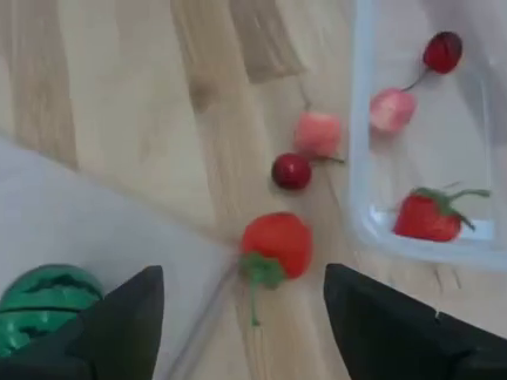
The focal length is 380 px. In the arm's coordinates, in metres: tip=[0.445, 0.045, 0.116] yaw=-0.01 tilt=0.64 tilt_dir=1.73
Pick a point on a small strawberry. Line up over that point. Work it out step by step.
Small strawberry: pixel (431, 221)
Spot straight below the gripper: (251, 299)
Error right in the picture ≈ 0.099 m
Error up in the picture ≈ 0.040 m
Picture right, in the arm's axes = (cos(yaw), sin(yaw)) = (cos(-0.01), sin(-0.01)) = (1.000, -0.010)
Picture up, in the arm's axes = (-sin(yaw), cos(yaw)) = (0.010, 1.000)
Move = error right · picture right + error up · picture up = 0.099 · (1.000, -0.010) + 0.040 · (0.010, 1.000) = (0.099, 0.039) m
New position = tip + move = (0.445, 0.045) + (0.099, 0.039) = (0.544, 0.084) m
Length of the move = √(0.099² + 0.039²) = 0.106 m
Lined up already (within 0.02 m)? 0.106 ≥ 0.02, so no
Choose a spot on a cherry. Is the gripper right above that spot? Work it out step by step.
Cherry: pixel (292, 170)
Spot straight below the gripper: (251, 299)
Error right in the picture ≈ 0.027 m
Error up in the picture ≈ 0.075 m
Picture right, in the arm's axes = (cos(yaw), sin(yaw)) = (cos(-0.01), sin(-0.01)) = (1.000, -0.010)
Picture up, in the arm's axes = (-sin(yaw), cos(yaw)) = (0.010, 1.000)
Move = error right · picture right + error up · picture up = 0.027 · (1.000, -0.010) + 0.075 · (0.010, 1.000) = (0.028, 0.075) m
New position = tip + move = (0.445, 0.045) + (0.028, 0.075) = (0.473, 0.120) m
Length of the move = √(0.028² + 0.075²) = 0.080 m
Lined up (within 0.02 m)? 0.080 ≥ 0.02, so no
